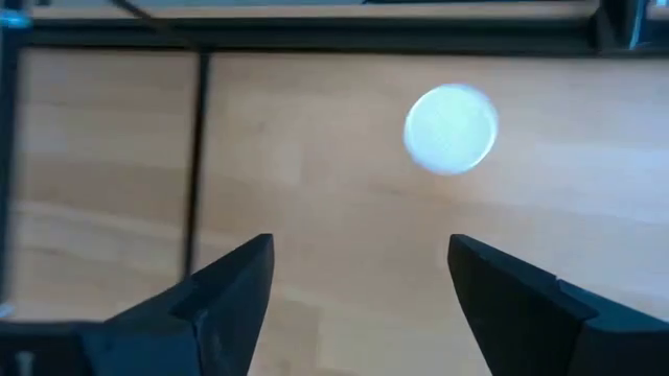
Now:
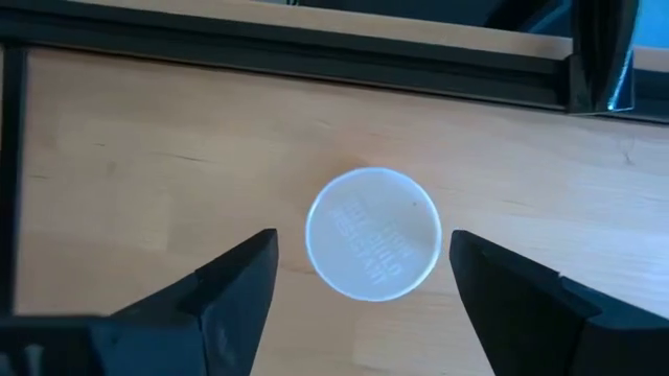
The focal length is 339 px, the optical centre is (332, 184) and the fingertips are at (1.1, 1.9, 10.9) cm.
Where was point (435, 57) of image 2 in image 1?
[490, 25]
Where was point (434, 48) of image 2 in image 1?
[489, 19]
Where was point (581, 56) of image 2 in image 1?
[605, 8]
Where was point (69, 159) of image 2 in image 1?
[235, 123]
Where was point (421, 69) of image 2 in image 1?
[481, 35]
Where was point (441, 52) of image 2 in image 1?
[496, 22]
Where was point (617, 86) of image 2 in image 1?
[635, 25]
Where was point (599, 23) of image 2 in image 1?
out of view
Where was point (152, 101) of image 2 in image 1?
[292, 80]
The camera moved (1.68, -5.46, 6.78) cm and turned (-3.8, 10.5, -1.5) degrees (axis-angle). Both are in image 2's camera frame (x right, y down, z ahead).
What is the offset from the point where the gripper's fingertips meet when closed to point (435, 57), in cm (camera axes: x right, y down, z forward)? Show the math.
Match in image 1: (490, 25)
Lens distortion: small
Without the rotation = (490, 25) rotated by (3.8, -10.5, 1.5) degrees = (427, 12)
Disparity in y = 12 - 57 = -45 px
Pixels from centre = 12 - 184 = -172 px
Depth = (focal length × move down - pixels from centre × move ahead) / disparity = (339 × (-5.46) - (-172) × 6.78) / (-45) = (-1850.94 - (-1166.16)) / (-45) = -684.78 / (-45) = 15.2 cm
Right of the camera = (x - centre x) × depth / focal length = (435 - 332) × 15.2 / 339 = 4.6 cm
Down from the camera = (y - centre y) × depth / focal length = (57 - 184) × 15.2 / 339 = -5.7 cm
Offset = (right, down, depth) - fingertips = (4.6, -5.7, 15.2) - (1.1, 1.9, 10.9) = (3.5, -7.6, 4.3) cm
Between the fingers? no
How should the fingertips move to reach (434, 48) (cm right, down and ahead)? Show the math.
Match in image 1: (489, 19)
Lens distortion: small
Without the rotation = (489, 19) rotated by (3.8, -10.5, 1.5) degrees = (427, 6)
Disparity in y = 6 - 48 = -42 px
Pixels from centre = 6 - 184 = -178 px
Depth = (focal length × move down - pixels from centre × move ahead) / disparity = (339 × (-5.46) - (-178) × 6.78) / (-42) = (-1850.94 - (-1206.84)) / (-42) = -644.1 / (-42) = 15.3 cm
Right of the camera = (x - centre x) × depth / focal length = (434 - 332) × 15.3 / 339 = 4.6 cm
Down from the camera = (y - centre y) × depth / focal length = (48 - 184) × 15.3 / 339 = -6.1 cm
Offset = (right, down, depth) - fingertips = (4.6, -6.1, 15.3) - (1.1, 1.9, 10.9) = (3.5, -8.0, 4.4) cm
Between the fingers? no
